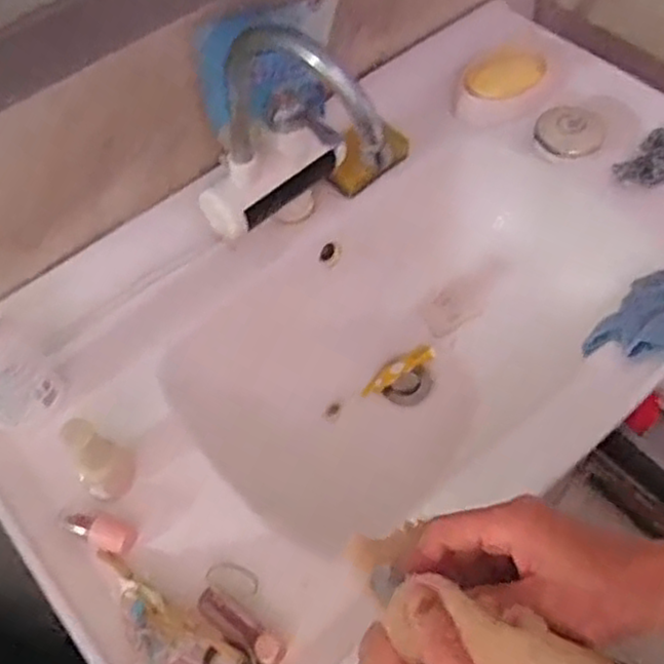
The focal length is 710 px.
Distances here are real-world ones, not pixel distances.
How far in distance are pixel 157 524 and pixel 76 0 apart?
0.390 metres

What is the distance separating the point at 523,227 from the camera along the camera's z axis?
31.64 inches

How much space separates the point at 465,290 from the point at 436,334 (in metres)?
0.060

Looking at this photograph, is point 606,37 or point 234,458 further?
point 606,37

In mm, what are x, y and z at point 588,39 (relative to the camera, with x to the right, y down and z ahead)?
(326, -372, 910)

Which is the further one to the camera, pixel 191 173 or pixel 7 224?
pixel 191 173

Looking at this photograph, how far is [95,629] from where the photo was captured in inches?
20.46

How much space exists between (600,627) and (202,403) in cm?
46.7

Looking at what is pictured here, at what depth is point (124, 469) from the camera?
569 mm

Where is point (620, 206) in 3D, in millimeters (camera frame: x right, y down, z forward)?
(310, -134, 766)

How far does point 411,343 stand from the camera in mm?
814

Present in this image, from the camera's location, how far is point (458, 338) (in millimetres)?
811

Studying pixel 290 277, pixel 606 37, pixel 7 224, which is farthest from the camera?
pixel 606 37

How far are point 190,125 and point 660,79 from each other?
0.583 metres

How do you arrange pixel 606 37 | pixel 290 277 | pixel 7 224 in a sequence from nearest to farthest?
pixel 7 224
pixel 290 277
pixel 606 37

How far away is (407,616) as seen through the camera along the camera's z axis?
34.9cm

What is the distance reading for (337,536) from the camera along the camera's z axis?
0.695 m

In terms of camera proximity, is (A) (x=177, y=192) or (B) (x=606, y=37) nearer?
(A) (x=177, y=192)

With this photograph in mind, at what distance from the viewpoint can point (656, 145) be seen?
759 mm

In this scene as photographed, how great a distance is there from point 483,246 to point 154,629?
53.6cm

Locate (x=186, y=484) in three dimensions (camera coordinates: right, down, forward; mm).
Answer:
(-125, 132, 601)

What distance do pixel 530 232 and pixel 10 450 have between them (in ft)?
1.903

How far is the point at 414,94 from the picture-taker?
0.964 metres
